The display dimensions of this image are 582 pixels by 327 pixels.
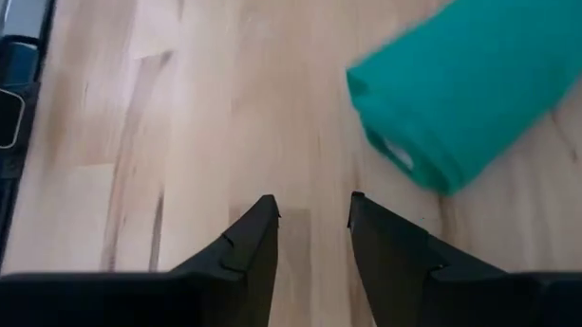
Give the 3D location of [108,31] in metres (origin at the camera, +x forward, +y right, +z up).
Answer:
(0.220, -0.134, 0.097)

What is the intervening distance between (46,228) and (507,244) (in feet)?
0.867

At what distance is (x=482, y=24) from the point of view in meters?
0.097

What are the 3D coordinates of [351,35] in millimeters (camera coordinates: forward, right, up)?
(154, 30, 64)

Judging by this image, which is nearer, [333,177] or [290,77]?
[333,177]

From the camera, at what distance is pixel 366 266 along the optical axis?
0.295 feet

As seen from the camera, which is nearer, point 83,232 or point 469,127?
point 469,127

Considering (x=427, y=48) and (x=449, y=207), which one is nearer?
(x=427, y=48)

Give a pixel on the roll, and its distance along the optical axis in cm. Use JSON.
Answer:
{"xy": [457, 96], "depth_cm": 9.2}

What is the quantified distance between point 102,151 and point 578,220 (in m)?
0.246

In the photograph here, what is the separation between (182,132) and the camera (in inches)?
7.09

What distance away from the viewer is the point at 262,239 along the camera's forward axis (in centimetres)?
7.2

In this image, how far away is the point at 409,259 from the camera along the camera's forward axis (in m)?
0.065

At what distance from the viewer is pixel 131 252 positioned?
175 millimetres

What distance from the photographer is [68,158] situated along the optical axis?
0.696ft

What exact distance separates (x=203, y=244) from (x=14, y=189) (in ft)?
0.573

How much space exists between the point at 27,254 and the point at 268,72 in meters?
0.208

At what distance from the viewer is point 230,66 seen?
17.8 cm
